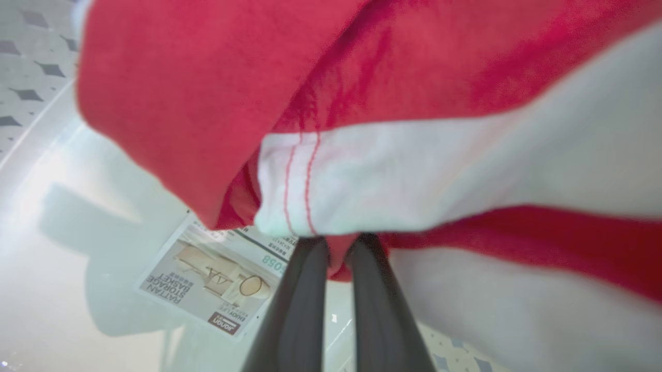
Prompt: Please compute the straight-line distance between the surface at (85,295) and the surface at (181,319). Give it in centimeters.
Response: 4.7 cm

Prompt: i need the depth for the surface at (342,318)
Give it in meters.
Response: 0.165 m

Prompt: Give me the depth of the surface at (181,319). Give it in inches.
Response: 5.4 in

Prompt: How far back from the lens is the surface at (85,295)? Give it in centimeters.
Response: 11.3 cm

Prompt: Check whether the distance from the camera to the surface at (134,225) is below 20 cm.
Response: yes

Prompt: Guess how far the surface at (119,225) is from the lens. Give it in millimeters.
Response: 115 mm

